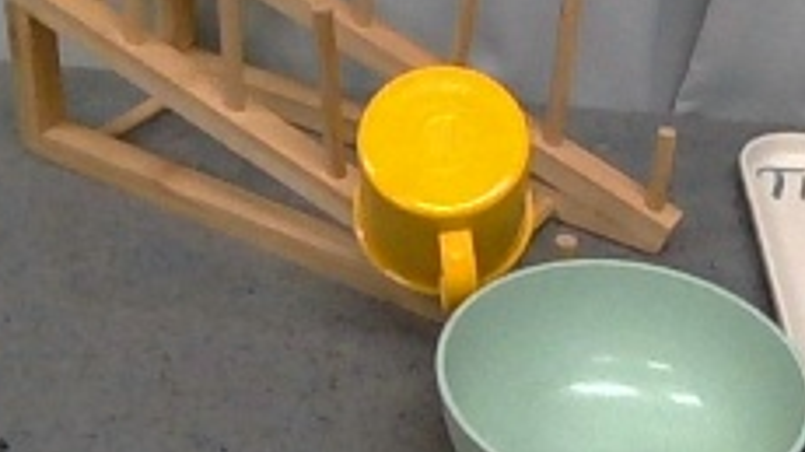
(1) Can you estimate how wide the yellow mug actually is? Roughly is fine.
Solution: Best guess: 7 cm.
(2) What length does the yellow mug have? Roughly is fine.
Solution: It's about 10 cm long.
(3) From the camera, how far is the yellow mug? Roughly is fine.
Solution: It's about 53 cm away.
